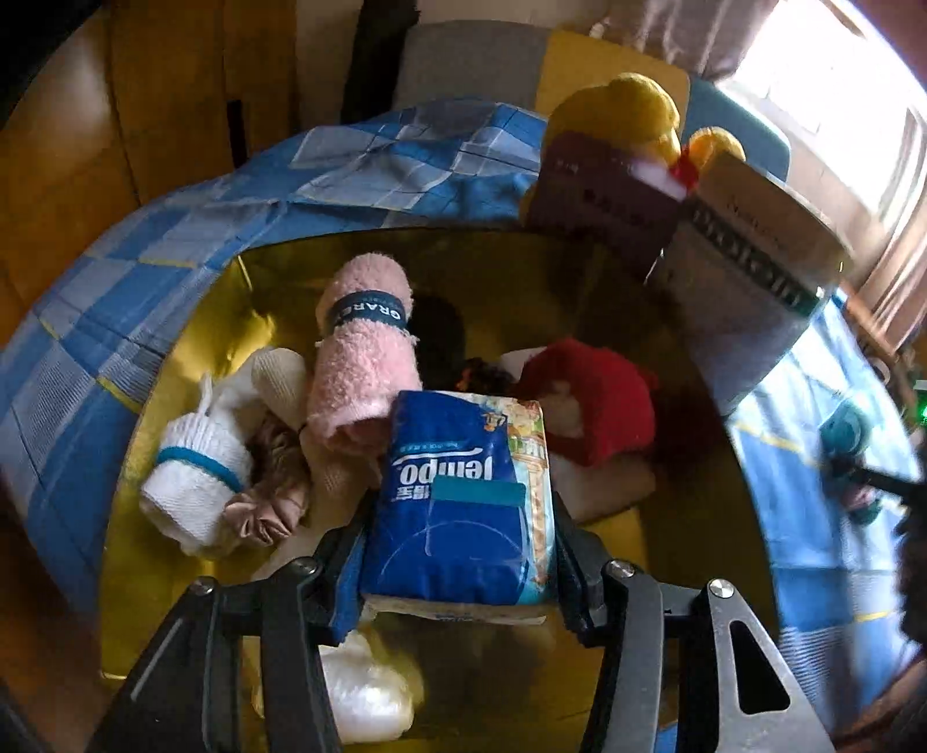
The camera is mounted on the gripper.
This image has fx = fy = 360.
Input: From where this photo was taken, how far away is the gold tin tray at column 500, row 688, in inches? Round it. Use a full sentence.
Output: The estimated depth of the gold tin tray at column 500, row 688 from the camera is 4 in.
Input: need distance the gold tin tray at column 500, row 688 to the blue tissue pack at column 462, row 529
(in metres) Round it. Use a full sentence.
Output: Between the gold tin tray at column 500, row 688 and the blue tissue pack at column 462, row 529, the distance is 0.09 m.
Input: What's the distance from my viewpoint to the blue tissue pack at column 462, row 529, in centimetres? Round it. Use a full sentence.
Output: Seen from the camera, the blue tissue pack at column 462, row 529 lies at a depth of 9 cm.
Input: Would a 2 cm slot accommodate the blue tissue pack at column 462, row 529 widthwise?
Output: no
